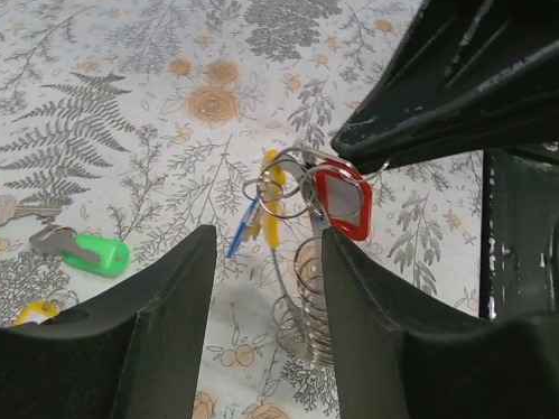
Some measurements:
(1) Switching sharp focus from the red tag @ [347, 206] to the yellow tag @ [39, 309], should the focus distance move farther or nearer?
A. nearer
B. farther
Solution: B.
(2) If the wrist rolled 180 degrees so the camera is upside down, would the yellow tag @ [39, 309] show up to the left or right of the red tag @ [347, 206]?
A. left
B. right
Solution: B.
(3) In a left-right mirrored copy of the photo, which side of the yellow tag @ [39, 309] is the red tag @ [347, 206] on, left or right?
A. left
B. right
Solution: A.
